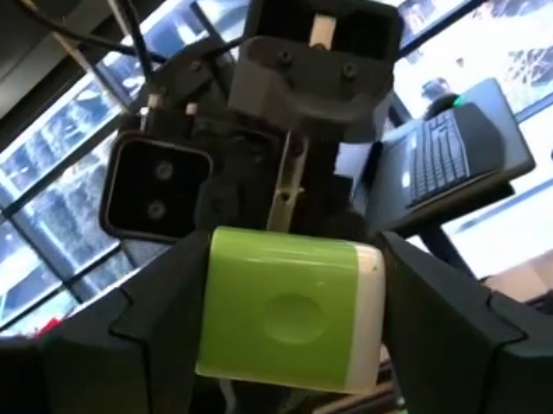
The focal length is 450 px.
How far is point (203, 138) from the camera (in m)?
0.213
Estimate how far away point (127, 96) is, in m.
3.533
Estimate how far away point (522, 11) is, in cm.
284.5
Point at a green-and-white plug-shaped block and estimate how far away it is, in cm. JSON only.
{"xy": [292, 319], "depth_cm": 9.0}
